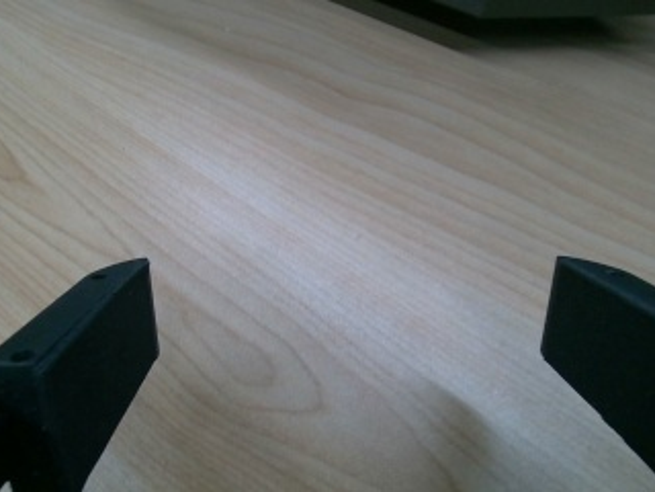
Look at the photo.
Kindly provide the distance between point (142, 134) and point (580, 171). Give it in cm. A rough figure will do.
~14 centimetres
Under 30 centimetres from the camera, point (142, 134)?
yes
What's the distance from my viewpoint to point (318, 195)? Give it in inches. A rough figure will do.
Point (318, 195) sits about 5 inches away.
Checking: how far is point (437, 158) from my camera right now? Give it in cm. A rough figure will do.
It's roughly 14 centimetres from the lens.
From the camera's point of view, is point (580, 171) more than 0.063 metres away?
yes
